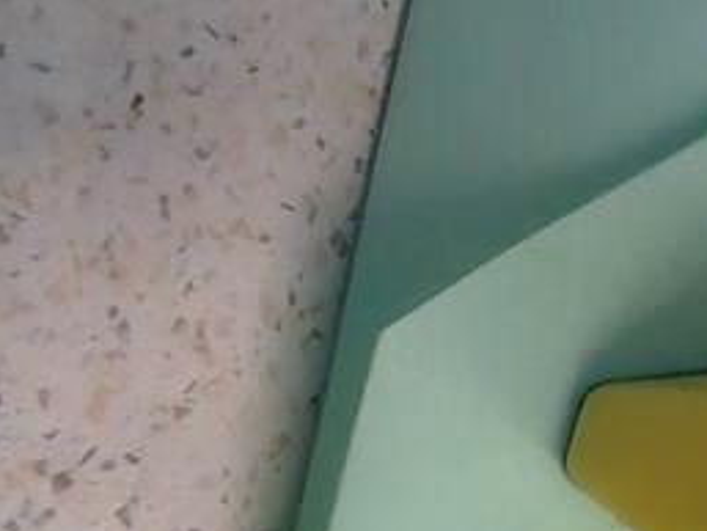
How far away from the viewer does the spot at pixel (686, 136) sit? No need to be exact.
17 centimeters

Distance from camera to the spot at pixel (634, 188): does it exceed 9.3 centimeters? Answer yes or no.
yes

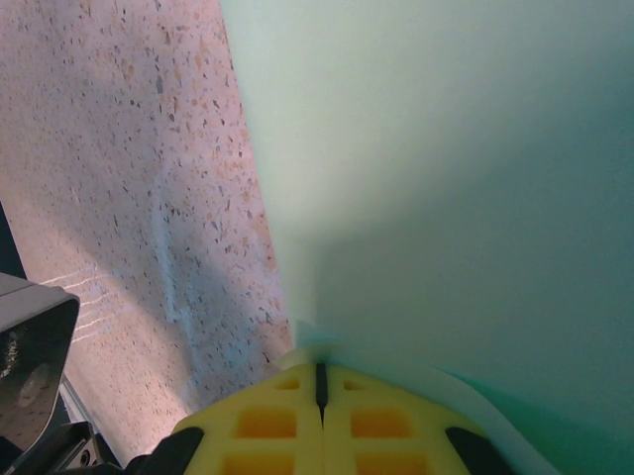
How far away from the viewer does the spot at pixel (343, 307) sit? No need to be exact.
8 centimeters

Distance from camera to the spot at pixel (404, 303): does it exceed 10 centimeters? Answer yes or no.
no

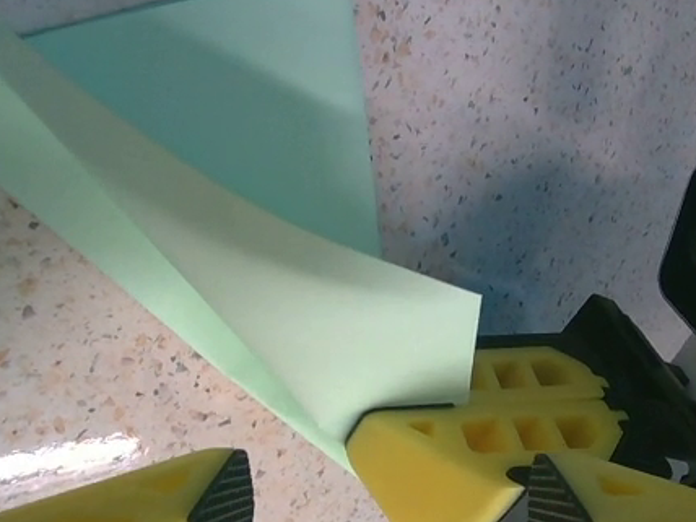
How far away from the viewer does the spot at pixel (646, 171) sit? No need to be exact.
29 centimeters

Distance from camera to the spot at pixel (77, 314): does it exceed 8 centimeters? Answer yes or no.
yes

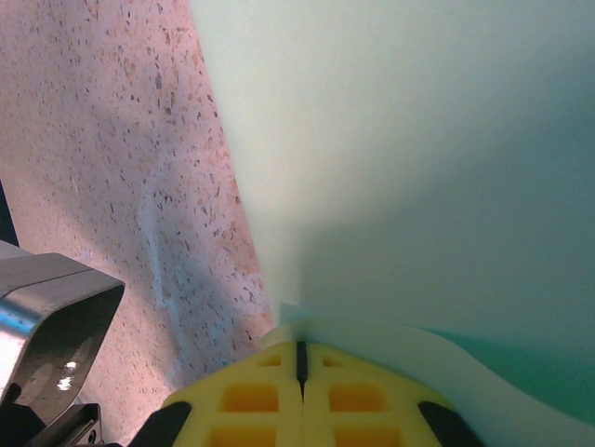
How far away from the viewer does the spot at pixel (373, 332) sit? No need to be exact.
8 centimeters

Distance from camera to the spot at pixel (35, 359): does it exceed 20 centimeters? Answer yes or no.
no

